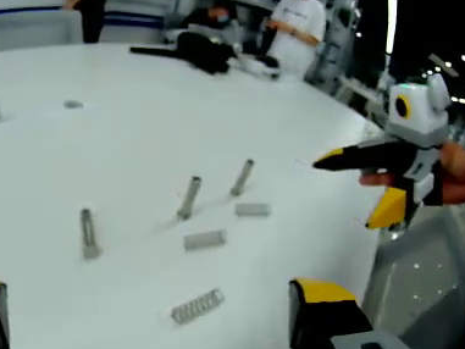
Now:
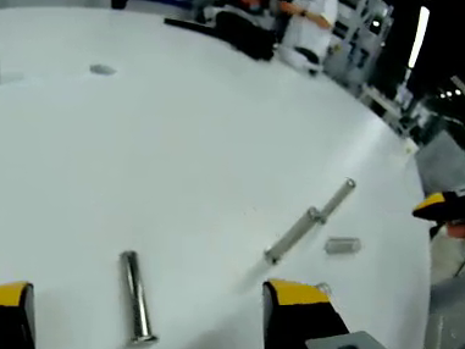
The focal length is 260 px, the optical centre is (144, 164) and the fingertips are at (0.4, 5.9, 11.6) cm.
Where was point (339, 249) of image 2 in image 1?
[249, 212]
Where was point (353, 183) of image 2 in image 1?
[252, 162]
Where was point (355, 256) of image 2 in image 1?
[267, 219]
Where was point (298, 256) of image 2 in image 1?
[208, 216]
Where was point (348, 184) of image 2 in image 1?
[249, 162]
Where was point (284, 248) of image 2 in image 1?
[191, 208]
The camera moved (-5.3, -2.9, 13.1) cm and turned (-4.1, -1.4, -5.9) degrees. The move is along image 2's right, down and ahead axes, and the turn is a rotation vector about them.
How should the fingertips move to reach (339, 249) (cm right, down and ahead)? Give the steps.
In image 1: (249, 212)
Lens distortion: too large to triangulate
Estimated depth: about 19.6 cm
Right of the camera: about 19.6 cm
Down from the camera: about 8.5 cm
Offset = (right, down, depth) - fingertips = (19.6, 8.5, 19.6) - (0.4, 5.9, 11.6) = (19.2, 2.6, 8.0) cm
Between the fingers? no
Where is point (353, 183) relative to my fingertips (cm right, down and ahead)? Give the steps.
In image 1: (252, 162)
Lens distortion: too large to triangulate
Estimated depth: about 19.8 cm
Right of the camera: about 20.9 cm
Down from the camera: about 1.9 cm
Offset = (right, down, depth) - fingertips = (20.9, 1.9, 19.8) - (0.4, 5.9, 11.6) = (20.5, -4.0, 8.2) cm
Between the fingers? no
